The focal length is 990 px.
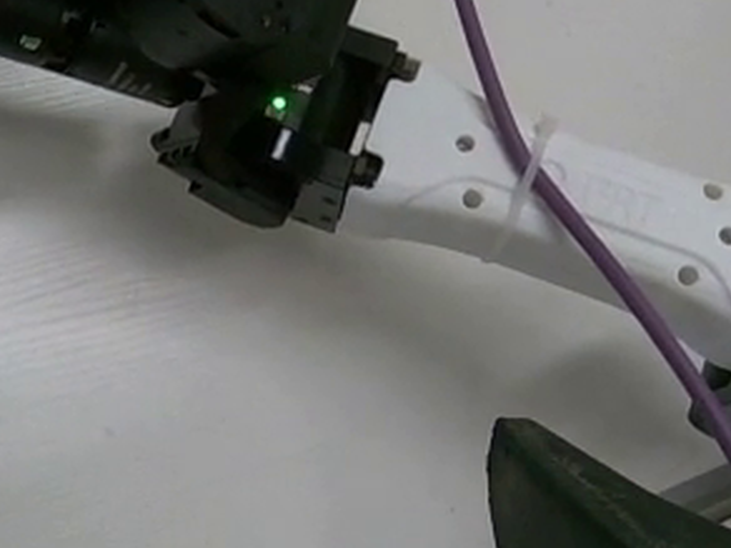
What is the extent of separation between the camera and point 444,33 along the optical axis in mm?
570

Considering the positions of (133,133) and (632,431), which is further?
(632,431)

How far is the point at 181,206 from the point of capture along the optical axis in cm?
48.8

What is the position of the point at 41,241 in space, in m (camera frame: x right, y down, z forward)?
(-0.154, -0.016, 0.454)

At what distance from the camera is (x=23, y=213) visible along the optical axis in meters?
0.452

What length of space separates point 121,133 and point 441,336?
203mm

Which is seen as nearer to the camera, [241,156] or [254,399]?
[241,156]

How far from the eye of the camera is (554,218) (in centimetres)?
38.6

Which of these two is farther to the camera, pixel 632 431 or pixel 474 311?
pixel 632 431

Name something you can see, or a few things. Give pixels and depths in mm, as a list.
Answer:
- table (93, 396): 457 mm

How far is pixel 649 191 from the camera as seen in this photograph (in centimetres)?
39.3

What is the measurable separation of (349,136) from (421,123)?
0.029m

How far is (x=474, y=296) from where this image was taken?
55.9cm

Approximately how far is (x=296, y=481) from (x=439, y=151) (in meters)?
0.202

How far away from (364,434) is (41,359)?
17.3 centimetres

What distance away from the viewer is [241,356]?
0.494m

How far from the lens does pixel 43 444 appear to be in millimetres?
444

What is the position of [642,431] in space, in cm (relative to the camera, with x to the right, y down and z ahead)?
(16.3, 9.4, 60.3)
